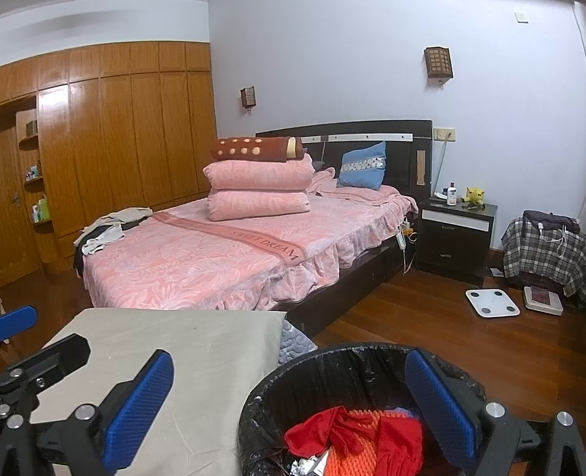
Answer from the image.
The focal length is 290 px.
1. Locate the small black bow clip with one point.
not in this picture
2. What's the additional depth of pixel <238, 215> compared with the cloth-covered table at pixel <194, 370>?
1.17 m
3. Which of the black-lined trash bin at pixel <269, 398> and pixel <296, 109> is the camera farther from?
pixel <296, 109>
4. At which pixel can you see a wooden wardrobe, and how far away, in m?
<100, 145>, 2.60 m
